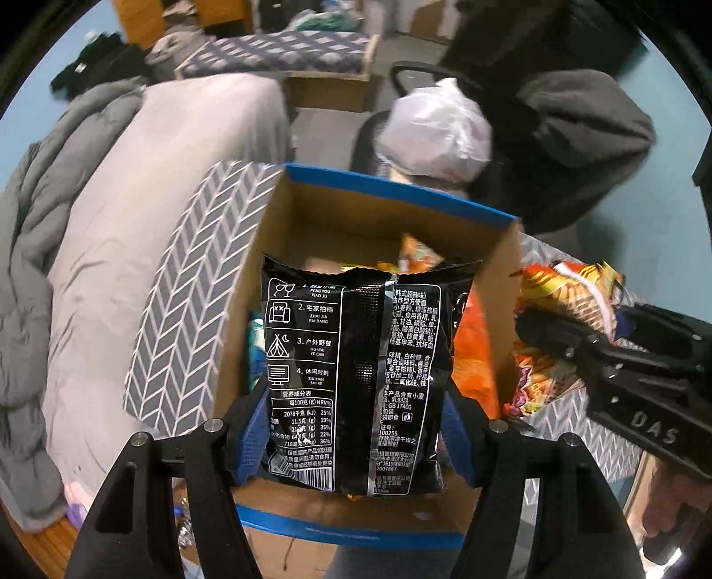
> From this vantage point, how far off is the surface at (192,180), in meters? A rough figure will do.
approximately 0.62 m
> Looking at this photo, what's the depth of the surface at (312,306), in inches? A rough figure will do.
approximately 4 in
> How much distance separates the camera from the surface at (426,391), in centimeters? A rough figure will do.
approximately 10 cm
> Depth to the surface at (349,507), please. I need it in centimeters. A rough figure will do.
approximately 21 cm
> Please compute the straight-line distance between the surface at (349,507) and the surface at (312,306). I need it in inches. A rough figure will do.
approximately 9 in
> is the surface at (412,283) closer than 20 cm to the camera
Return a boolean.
true
